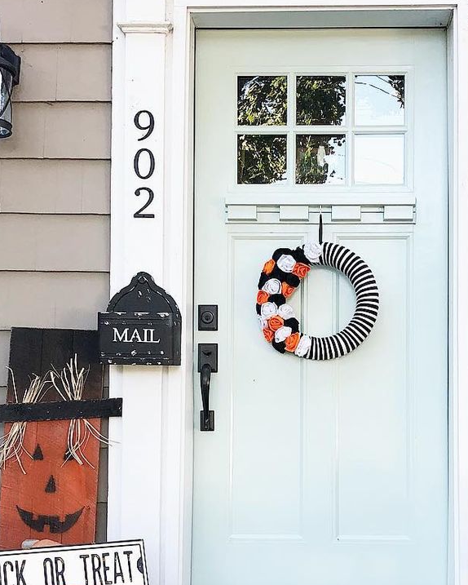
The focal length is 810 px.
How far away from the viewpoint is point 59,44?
111 inches

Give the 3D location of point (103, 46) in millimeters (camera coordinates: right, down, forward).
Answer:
(-434, -822, 2806)

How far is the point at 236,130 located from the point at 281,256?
492 millimetres

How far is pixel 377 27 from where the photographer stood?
9.43 feet

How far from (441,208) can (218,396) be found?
102cm

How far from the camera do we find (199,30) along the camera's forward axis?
116 inches

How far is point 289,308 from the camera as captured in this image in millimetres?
2770

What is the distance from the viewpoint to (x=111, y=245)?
274 centimetres

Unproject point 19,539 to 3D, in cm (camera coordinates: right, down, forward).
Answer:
(-69, 80, 266)

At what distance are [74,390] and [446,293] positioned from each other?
1.30 metres

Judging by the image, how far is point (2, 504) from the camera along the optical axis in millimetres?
2672

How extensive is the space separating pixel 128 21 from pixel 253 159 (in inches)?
24.0

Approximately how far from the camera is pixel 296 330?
277 centimetres

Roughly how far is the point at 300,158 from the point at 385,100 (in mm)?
364

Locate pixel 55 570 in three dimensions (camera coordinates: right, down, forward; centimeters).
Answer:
(-49, 77, 224)

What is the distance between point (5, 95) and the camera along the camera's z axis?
2.71 m

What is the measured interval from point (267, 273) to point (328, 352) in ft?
1.11

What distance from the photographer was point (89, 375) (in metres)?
2.72
